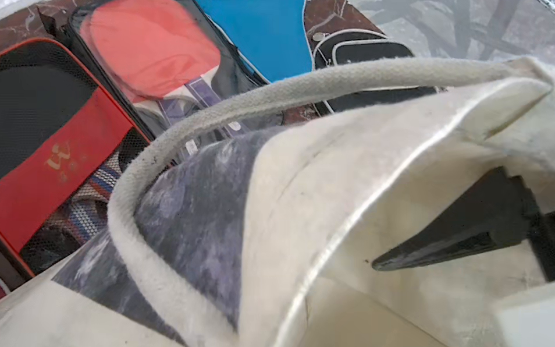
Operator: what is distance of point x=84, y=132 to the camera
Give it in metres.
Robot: The camera is 0.398 m from point x=84, y=132.
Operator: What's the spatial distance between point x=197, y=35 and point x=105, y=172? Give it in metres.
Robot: Roughly 0.226 m in a straight line.
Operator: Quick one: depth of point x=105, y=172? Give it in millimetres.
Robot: I'd estimate 389 mm.
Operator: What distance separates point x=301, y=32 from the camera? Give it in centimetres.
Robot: Around 57.1 cm.
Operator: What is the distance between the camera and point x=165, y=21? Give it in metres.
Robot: About 0.505 m.
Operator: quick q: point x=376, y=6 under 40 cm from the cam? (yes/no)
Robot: No.
